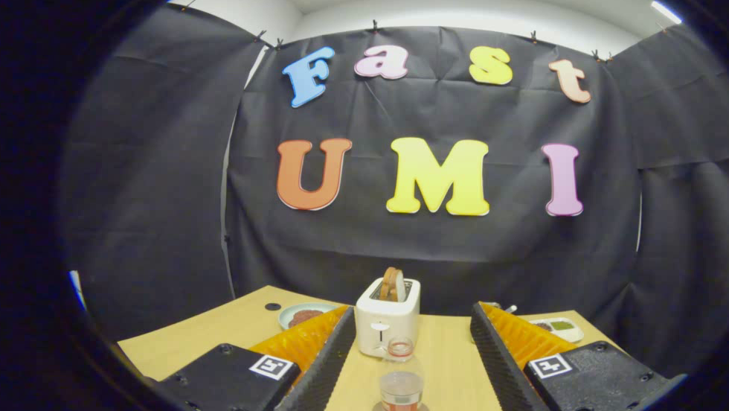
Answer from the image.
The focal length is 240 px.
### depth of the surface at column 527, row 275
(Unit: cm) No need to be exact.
The depth is 64 cm.

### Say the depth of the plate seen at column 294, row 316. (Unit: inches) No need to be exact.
Depth: 24 in.

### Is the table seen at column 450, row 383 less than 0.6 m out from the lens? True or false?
True

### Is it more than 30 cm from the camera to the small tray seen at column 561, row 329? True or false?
True

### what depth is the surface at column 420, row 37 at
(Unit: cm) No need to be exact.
85 cm or so.

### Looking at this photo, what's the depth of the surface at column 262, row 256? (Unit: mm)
Around 944 mm.

